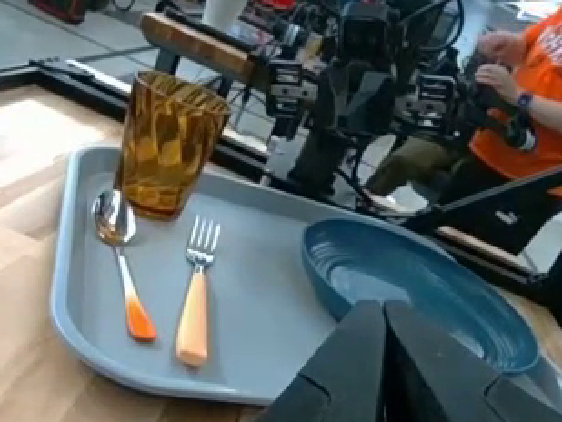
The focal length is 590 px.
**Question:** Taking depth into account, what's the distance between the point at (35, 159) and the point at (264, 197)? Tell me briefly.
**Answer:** Estimated: 23.4cm.

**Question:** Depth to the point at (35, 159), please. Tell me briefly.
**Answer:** Approximately 58.2cm.

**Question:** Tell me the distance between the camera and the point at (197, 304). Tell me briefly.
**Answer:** Roughly 43.2cm.

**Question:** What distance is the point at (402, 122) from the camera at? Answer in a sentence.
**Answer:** It's about 58.7cm away.

